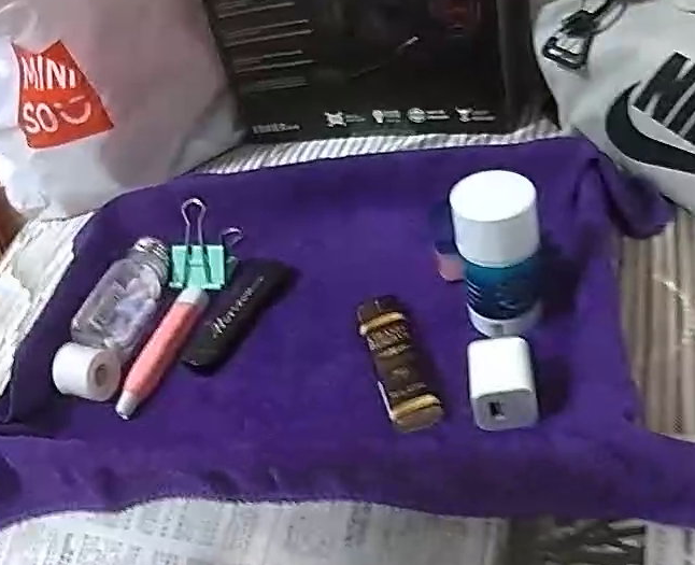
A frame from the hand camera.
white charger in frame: yes
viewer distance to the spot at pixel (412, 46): 0.43 meters
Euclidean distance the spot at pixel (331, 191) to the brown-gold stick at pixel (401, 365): 0.15 meters
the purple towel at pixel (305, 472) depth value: 0.26 meters
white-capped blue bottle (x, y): (498, 263)
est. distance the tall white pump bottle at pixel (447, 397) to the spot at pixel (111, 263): not in frame
